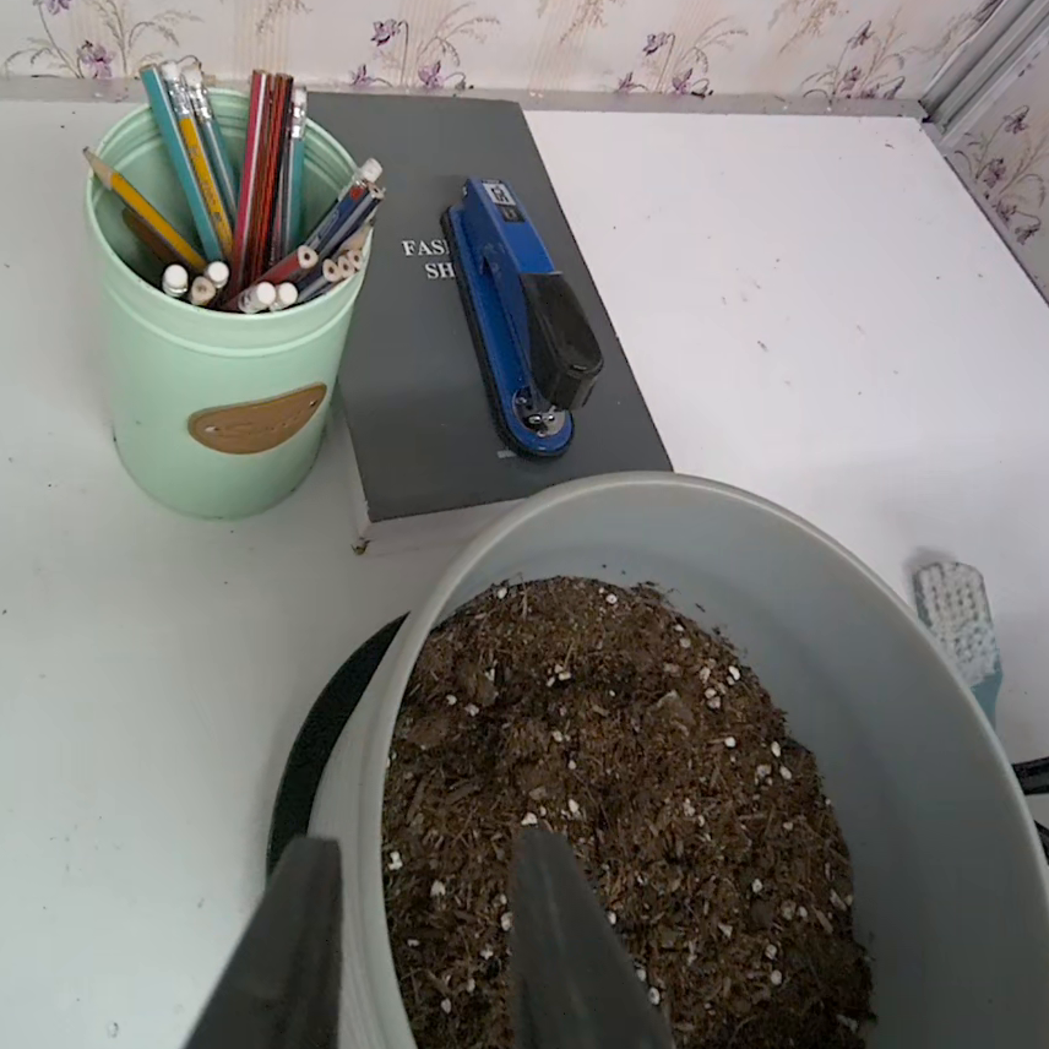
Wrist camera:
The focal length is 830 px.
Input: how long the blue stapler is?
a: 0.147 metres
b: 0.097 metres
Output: a
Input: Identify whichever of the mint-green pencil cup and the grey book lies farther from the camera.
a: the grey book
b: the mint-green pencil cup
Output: a
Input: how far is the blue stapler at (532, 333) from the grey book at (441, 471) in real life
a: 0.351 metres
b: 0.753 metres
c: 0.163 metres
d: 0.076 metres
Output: d
